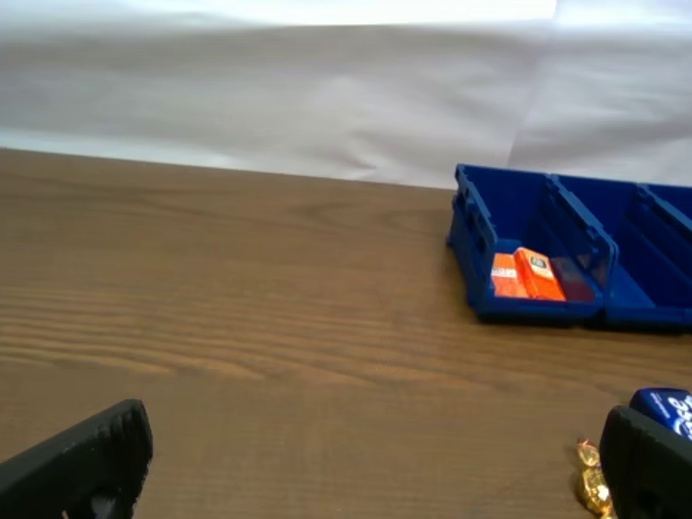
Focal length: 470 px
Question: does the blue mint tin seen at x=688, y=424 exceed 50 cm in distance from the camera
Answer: no

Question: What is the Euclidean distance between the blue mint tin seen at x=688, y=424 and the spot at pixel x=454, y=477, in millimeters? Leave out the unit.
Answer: 151

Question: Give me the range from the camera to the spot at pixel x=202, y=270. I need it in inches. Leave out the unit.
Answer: 16.9

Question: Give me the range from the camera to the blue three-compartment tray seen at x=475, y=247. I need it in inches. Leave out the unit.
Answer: 15.6

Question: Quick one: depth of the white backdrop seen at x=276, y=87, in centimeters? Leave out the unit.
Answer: 53.9

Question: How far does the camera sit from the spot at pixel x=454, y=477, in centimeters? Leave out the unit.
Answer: 27.4

